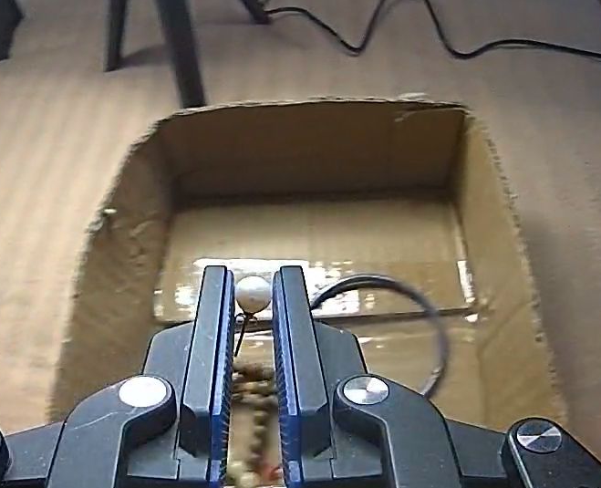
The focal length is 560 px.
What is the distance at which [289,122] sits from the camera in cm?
27.2

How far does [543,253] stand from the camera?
282 mm

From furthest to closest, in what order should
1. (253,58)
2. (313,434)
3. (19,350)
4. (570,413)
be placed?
(253,58)
(19,350)
(570,413)
(313,434)

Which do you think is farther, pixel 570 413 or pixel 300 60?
pixel 300 60

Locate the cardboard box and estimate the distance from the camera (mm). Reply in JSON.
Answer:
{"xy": [118, 206], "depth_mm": 249}

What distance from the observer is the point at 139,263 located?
0.872 feet

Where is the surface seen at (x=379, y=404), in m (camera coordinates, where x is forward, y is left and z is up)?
(0.082, -0.012, -0.024)

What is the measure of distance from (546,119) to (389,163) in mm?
128

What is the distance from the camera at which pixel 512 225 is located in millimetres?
218

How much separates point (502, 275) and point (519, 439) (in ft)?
0.54

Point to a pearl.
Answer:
(253, 290)

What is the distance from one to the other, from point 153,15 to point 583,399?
42.6 centimetres

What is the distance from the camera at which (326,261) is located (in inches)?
11.12

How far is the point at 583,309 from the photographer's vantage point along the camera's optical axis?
261mm

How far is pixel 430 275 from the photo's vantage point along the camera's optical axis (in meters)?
0.27

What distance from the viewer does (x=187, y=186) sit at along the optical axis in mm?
305

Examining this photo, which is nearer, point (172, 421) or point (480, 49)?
point (172, 421)

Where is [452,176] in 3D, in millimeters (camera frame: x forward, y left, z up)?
(291, -81, 34)
